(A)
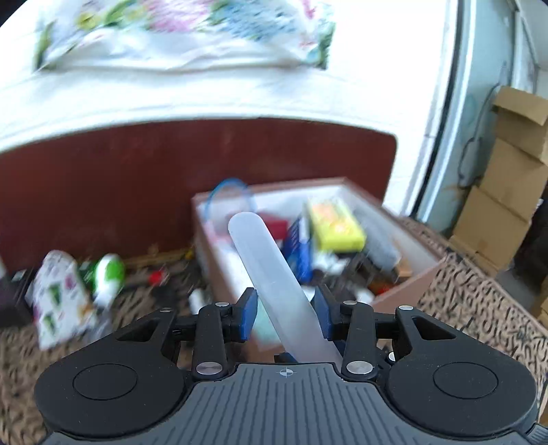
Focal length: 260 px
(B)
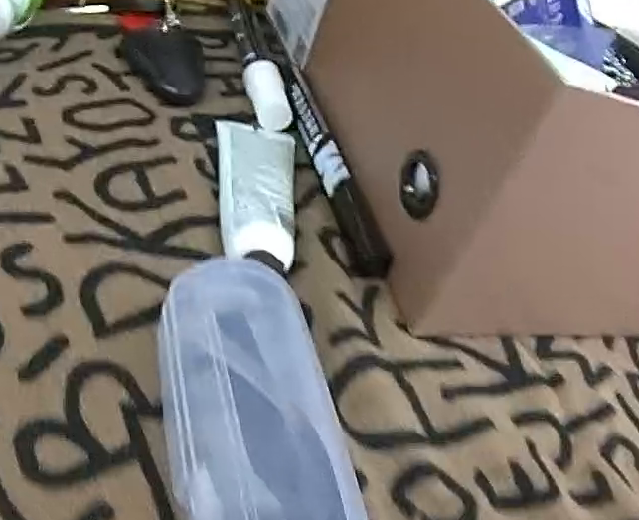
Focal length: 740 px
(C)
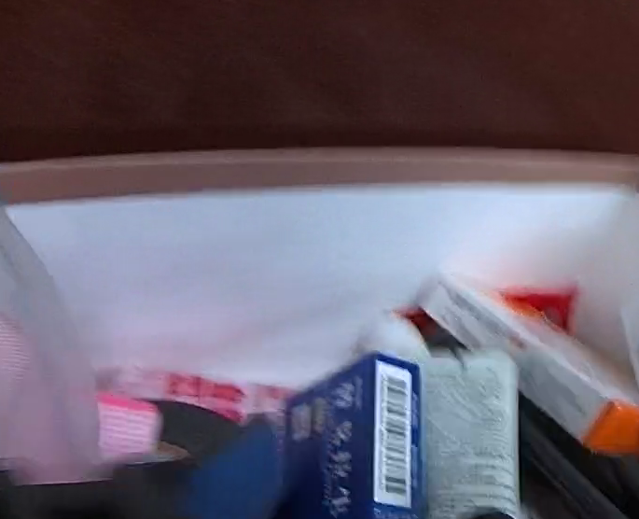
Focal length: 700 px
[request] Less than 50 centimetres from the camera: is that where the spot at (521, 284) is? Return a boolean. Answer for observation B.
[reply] true
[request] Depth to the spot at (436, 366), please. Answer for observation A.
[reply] Around 5.4 centimetres.
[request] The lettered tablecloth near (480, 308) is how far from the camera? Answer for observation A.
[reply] Looks like 39.9 centimetres.
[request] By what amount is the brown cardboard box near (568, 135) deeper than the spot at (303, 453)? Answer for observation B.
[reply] Depth difference is 4.9 centimetres.
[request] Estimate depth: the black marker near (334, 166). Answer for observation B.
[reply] I'd say 32.3 centimetres.
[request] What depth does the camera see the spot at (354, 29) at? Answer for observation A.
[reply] Its depth is about 37.6 centimetres.
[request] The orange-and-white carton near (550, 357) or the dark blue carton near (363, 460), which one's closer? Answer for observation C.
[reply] The dark blue carton is nearer the lens.
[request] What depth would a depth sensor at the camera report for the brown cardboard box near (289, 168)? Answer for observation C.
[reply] About 24.2 centimetres.
